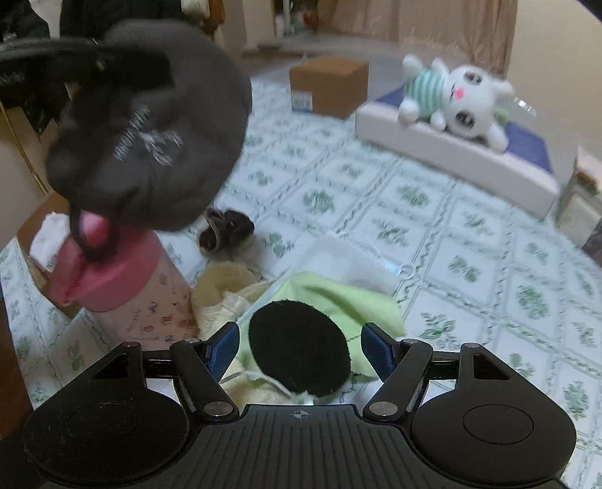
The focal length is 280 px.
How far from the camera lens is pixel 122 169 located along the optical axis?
0.413ft

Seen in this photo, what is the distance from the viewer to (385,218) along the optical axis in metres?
0.334

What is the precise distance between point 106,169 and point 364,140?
1.393ft

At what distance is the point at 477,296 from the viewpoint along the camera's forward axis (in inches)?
10.07

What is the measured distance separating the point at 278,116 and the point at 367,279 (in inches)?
16.78

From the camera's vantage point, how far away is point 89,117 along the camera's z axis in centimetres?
10.6

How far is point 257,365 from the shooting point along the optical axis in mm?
189

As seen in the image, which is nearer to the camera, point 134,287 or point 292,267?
point 134,287

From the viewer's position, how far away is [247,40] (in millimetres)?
1338

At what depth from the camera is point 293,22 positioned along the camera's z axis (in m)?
1.393

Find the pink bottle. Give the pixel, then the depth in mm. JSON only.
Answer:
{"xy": [151, 301], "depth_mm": 179}

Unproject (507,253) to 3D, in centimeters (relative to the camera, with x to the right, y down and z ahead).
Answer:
(26.1, -0.8, 28.4)

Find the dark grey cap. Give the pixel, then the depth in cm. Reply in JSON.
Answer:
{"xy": [151, 124], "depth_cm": 12.9}

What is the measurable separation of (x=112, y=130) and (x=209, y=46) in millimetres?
77

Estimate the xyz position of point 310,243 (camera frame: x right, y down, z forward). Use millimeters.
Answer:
(12, -18, 315)

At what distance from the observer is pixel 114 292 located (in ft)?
0.486

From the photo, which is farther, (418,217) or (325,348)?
(418,217)

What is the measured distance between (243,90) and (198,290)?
0.165 meters

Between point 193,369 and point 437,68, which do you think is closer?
point 193,369
